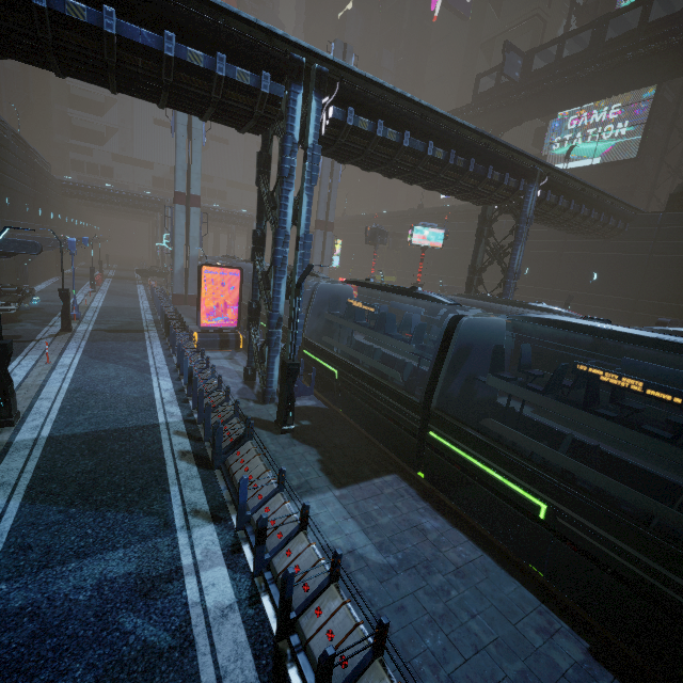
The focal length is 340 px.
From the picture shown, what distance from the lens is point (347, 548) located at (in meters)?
7.18

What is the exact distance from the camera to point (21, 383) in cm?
1277

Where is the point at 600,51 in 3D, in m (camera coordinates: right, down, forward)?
(20.59, -23.05, 27.17)

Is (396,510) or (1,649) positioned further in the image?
(396,510)

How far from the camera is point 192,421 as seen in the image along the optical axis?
38.0 ft

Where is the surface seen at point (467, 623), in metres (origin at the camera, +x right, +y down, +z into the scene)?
(2.19, 4.89, 5.92)

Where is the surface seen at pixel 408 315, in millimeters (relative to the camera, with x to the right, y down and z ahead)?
(2522, -989, 12914)

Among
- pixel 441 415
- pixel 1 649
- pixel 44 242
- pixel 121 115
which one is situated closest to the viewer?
pixel 1 649

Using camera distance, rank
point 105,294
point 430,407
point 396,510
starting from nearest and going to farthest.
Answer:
point 396,510
point 430,407
point 105,294

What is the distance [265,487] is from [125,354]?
44.0ft

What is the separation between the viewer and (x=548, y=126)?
3994 centimetres

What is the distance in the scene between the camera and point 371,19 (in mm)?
76438

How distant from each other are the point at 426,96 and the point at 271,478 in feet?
246

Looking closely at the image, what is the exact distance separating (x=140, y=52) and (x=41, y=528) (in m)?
11.7

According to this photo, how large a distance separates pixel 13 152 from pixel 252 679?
127ft

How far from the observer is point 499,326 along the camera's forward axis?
32.2 ft

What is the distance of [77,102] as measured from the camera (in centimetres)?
7388

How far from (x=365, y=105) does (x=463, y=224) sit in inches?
1128

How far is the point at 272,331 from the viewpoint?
42.1 ft

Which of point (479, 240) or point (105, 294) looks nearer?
point (479, 240)

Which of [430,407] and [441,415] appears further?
[430,407]

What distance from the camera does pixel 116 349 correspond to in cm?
1788

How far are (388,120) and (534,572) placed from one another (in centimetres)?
1519
